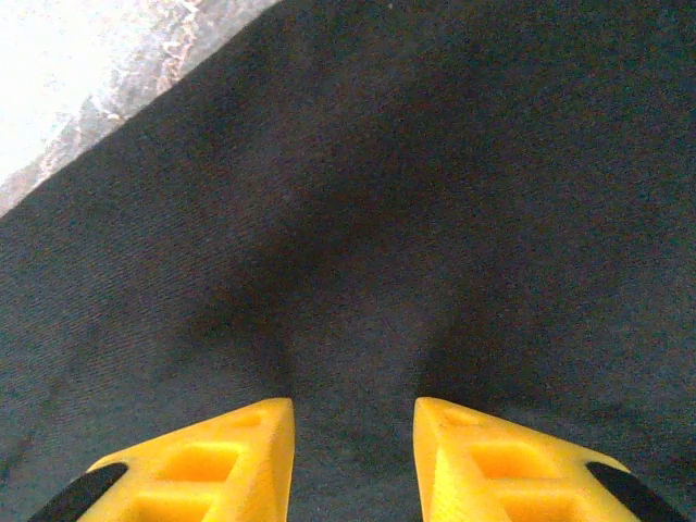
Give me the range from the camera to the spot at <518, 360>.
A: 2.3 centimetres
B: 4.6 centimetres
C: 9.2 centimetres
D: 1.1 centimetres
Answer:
C
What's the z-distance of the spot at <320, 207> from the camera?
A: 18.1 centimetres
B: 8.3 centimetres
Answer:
B
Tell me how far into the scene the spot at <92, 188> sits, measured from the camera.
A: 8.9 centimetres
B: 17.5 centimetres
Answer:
A
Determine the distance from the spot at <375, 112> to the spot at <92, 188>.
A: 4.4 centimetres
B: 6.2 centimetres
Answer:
B
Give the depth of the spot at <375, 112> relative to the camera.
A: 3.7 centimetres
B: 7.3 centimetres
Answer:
B
